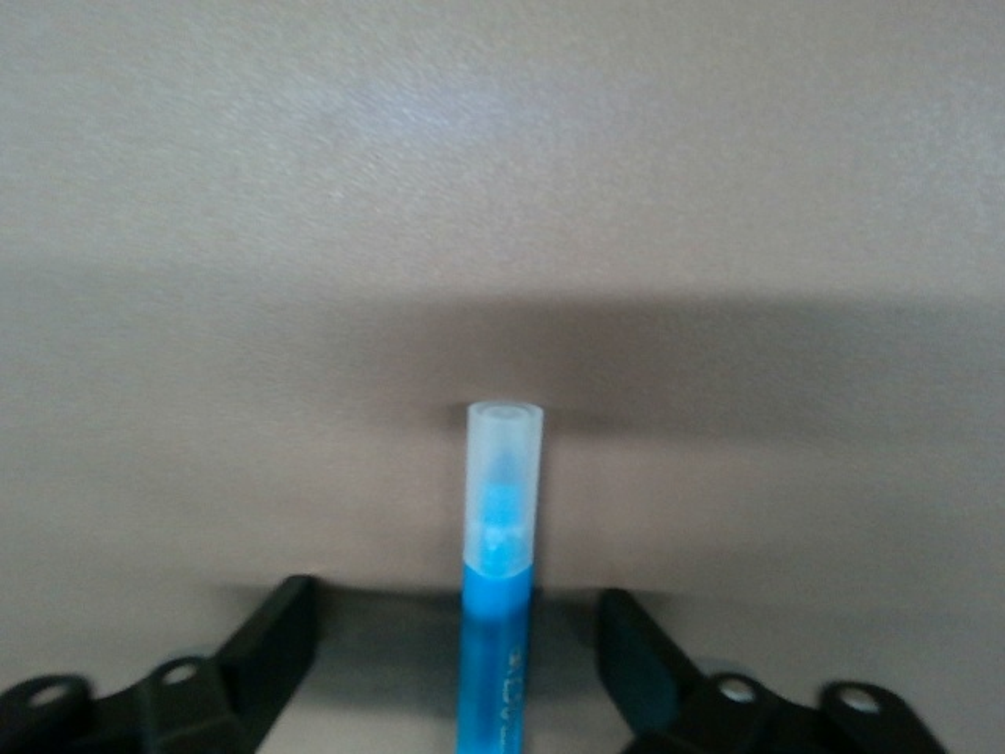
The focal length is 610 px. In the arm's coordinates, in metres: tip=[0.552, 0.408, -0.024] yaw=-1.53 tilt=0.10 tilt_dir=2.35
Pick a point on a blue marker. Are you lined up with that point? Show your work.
Blue marker: pixel (504, 431)
Going straight down, the gripper lands at: (466, 600)
Gap right in the image: about 0.012 m
Gap up in the image: about 0.054 m
Image right, in the arm's axes = (cos(yaw), sin(yaw)) = (cos(-1.53), sin(-1.53)) = (0.041, -0.999)
Image up, in the arm's axes = (-sin(yaw), cos(yaw)) = (0.999, 0.041)
Move = gap right * image right + gap up * image up = 0.012 * (0.041, -0.999) + 0.054 * (0.999, 0.041) = (0.054, -0.010) m
Goal = tip + move = (0.552, 0.408) + (0.054, -0.010) = (0.606, 0.398) m
Distance to move = sqrt(0.054^2 + (-0.010)^2) = 0.055 m
Lined up (within 0.02 m)? 0.055 >= 0.02, so no
